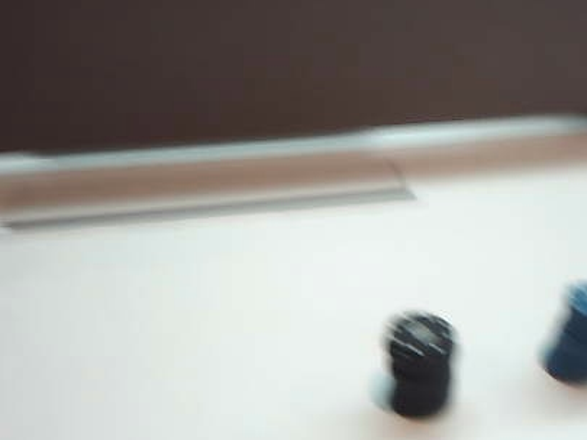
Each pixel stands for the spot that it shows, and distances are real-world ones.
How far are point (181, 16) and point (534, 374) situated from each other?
470 millimetres

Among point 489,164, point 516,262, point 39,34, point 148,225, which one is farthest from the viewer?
point 489,164

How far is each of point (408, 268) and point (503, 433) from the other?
7.26 inches

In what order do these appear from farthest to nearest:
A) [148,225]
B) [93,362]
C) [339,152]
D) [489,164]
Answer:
[339,152] → [489,164] → [148,225] → [93,362]

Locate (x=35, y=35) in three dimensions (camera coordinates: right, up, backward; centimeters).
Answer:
(-24.2, 17.3, -65.7)

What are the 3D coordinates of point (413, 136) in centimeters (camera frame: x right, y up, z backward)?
(14.4, 10.0, -78.6)

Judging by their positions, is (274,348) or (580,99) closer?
(274,348)

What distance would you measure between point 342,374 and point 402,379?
0.060m

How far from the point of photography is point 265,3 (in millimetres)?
663

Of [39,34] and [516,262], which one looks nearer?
[516,262]

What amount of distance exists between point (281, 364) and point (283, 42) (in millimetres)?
377

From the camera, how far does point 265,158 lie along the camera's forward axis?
74.2 cm

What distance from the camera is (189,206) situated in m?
0.642

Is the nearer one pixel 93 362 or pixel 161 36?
pixel 93 362

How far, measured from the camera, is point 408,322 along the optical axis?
1.222 feet

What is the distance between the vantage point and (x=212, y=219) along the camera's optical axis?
61.5 cm

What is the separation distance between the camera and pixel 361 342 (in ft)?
1.446

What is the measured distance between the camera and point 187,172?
712 millimetres

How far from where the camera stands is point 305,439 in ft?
1.202

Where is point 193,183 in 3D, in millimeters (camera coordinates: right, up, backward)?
(-102, 37, -688)

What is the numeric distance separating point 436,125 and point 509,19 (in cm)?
13.4

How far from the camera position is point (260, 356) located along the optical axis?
1.419 ft

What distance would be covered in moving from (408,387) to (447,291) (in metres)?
0.144
